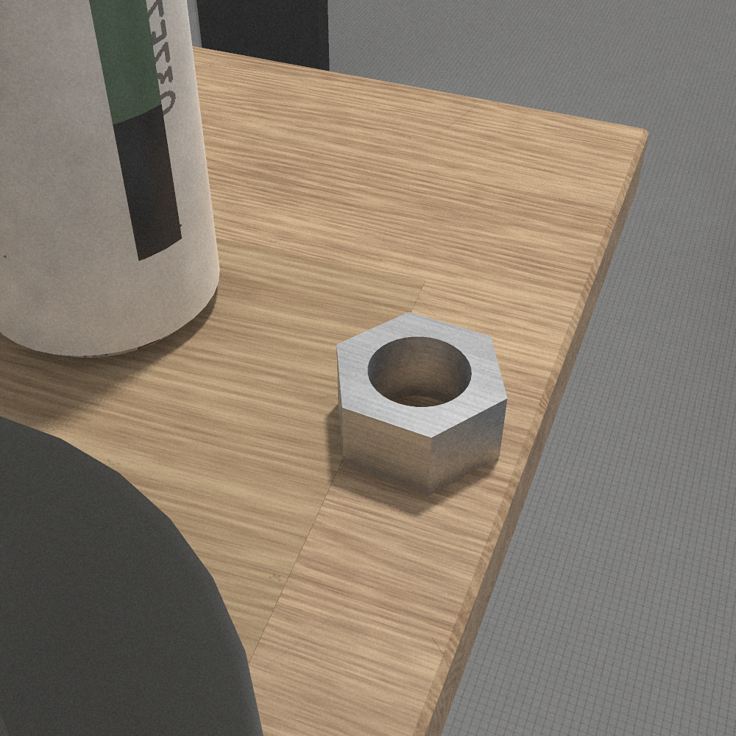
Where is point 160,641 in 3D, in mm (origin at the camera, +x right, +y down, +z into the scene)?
(-39, 52, 186)

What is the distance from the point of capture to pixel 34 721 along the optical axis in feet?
0.607

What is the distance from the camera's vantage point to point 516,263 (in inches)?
11.92

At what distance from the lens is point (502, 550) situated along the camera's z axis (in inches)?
9.60

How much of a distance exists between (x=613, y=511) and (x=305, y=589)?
129.1 cm

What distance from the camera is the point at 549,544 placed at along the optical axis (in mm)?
1397

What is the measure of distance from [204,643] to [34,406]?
0.331 feet

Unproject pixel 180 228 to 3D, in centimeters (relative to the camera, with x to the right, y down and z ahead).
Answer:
(-4.8, -3.6, 25.3)

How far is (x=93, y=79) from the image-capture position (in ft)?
0.700

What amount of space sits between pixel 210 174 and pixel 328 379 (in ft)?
0.371

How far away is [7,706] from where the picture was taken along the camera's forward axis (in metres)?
0.189

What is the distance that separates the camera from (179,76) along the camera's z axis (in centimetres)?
23.3

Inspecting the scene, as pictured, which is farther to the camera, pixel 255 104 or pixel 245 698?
pixel 255 104

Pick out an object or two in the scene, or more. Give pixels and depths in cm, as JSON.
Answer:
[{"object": "nut", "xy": [419, 433], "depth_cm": 22.1}]

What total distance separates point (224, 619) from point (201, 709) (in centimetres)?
1.7

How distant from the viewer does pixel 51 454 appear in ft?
0.711

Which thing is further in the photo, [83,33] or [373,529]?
[373,529]

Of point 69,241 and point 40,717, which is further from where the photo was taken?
point 69,241
